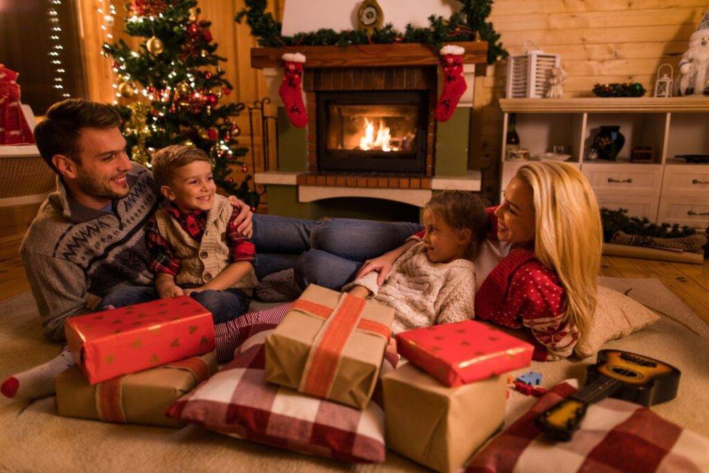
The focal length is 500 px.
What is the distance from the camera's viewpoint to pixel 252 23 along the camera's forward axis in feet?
10.9

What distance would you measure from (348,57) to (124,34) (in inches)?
92.6

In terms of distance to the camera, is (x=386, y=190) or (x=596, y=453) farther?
(x=386, y=190)

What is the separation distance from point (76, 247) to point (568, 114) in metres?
3.33

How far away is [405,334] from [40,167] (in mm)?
2644

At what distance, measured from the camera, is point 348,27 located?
3.29m

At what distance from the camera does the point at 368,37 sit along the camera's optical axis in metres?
3.18

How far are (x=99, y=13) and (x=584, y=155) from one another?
3870mm

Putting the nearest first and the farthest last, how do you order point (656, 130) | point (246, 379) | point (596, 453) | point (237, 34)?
point (596, 453) → point (246, 379) → point (656, 130) → point (237, 34)

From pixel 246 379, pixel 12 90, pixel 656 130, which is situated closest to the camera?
pixel 246 379

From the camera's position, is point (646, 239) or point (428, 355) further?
point (646, 239)

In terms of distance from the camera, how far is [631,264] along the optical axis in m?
2.83

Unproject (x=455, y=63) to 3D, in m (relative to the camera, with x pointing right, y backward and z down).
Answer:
(0.61, -3.01, -1.05)

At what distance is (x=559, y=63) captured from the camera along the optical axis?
3.36m

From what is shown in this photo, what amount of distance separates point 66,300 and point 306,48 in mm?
2265

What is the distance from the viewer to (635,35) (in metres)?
3.43

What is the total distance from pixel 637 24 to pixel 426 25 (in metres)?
1.51

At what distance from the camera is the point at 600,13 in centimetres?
345

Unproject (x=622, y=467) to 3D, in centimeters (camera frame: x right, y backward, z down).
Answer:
(49, -91, 42)

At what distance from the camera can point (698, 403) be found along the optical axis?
1331 millimetres

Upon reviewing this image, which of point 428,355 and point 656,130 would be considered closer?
point 428,355

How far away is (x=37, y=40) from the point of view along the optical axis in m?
3.61

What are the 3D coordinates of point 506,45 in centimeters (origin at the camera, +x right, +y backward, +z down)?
(109, -359, -137)
